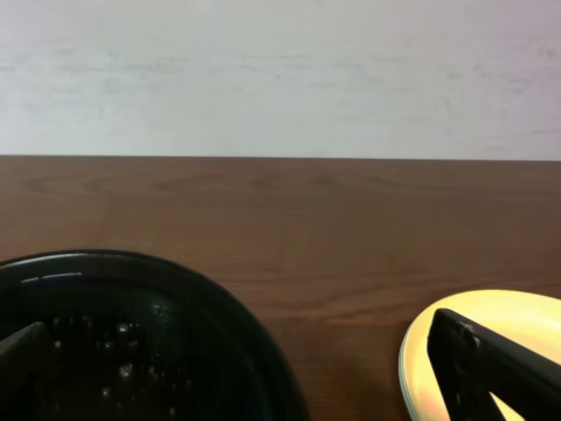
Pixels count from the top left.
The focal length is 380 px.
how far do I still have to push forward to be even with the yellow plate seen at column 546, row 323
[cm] 15.4 centimetres
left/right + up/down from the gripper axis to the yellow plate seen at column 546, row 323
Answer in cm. Right by 24.0 centimetres and down by 12.7 centimetres
